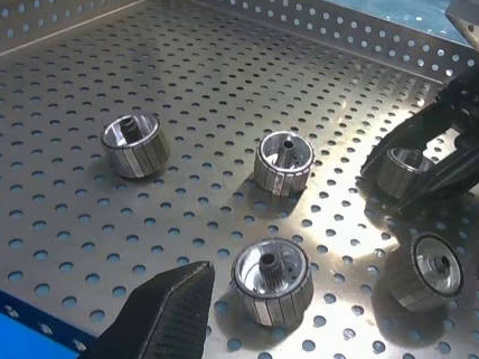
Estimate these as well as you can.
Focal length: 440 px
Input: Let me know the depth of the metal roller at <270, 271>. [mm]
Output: 192 mm
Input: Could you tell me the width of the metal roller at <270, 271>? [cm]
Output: 3.4 cm
